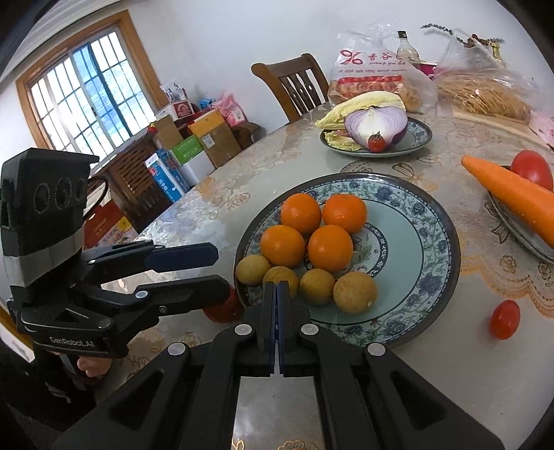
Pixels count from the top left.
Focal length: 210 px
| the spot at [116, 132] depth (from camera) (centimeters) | 146.6 |
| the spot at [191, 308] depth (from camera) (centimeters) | 10.1 |
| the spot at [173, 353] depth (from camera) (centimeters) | 6.0 |
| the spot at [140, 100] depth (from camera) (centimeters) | 152.5 |
